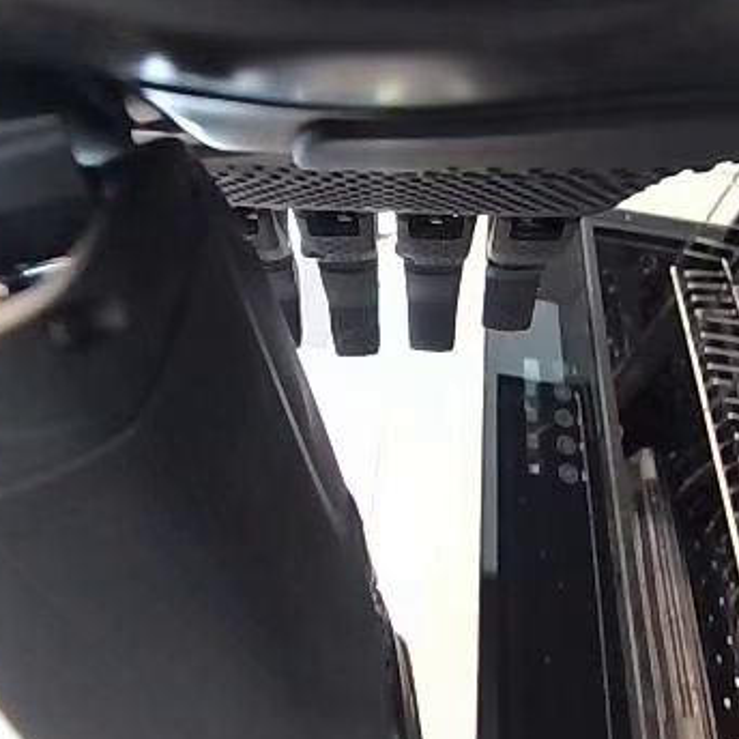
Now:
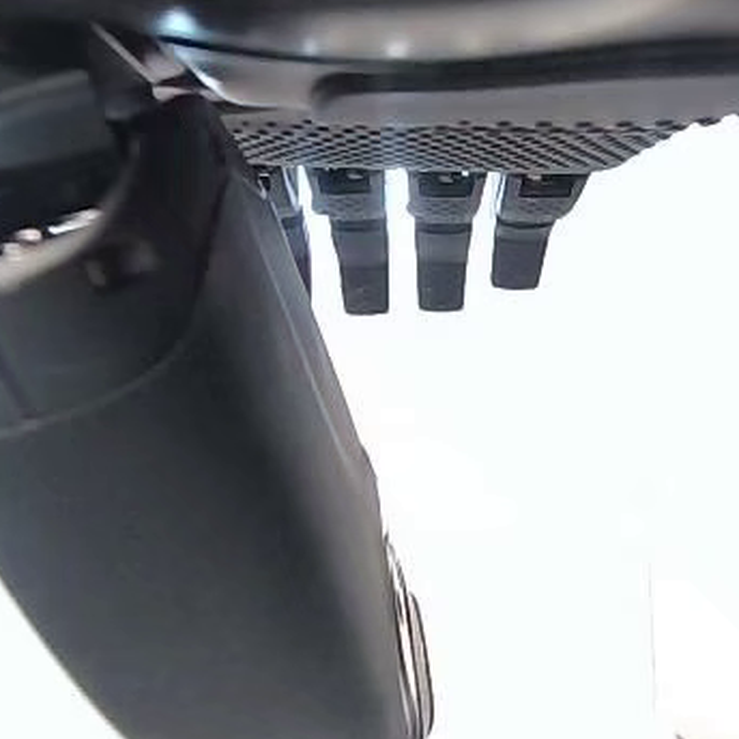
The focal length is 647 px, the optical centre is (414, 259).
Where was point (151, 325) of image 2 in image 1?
on the gripper
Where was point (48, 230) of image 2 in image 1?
moved
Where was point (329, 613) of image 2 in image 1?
on the gripper
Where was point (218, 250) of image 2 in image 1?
on the gripper
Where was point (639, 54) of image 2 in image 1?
on the gripper
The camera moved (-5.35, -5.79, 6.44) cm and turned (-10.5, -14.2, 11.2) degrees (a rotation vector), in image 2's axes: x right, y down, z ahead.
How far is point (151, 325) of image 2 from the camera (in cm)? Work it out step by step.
Same point in image 1: it moves with the camera, so can't triangulate
Depth ≈ 5.3 cm
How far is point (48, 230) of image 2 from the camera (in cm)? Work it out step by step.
Same point in image 1: it moved, so can't triangulate
Depth ≈ 5.2 cm
